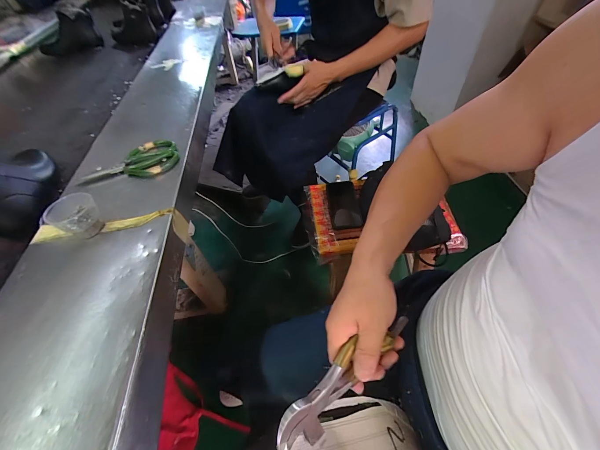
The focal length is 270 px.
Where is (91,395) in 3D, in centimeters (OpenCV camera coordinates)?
(-22.2, 18.1, 28.3)

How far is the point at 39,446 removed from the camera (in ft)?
0.85

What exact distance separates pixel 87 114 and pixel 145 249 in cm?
65.5

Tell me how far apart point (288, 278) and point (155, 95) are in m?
0.74

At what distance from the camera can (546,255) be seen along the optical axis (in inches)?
8.81

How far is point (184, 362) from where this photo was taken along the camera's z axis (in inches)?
35.17

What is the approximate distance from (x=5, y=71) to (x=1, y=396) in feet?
4.83

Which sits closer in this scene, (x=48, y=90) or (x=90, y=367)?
(x=90, y=367)

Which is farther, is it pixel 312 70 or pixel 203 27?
pixel 203 27

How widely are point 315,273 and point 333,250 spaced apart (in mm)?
427

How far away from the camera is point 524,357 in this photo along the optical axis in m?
0.23

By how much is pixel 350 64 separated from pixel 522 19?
827 millimetres

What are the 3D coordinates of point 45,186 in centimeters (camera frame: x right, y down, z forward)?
(-50.3, -7.5, 52.7)

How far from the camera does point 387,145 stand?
4.482 ft

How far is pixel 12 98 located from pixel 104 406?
5.191ft

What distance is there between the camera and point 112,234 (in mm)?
422

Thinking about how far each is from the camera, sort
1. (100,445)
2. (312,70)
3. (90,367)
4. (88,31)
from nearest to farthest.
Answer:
(100,445)
(90,367)
(312,70)
(88,31)

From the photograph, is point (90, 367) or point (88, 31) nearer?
point (90, 367)

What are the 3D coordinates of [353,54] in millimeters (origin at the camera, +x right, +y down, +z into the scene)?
(142, -455, 709)

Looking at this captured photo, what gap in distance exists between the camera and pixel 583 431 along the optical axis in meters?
0.18

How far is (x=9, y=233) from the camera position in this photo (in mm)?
475

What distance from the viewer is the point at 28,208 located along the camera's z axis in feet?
1.60

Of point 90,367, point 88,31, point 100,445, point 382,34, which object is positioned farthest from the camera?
point 88,31
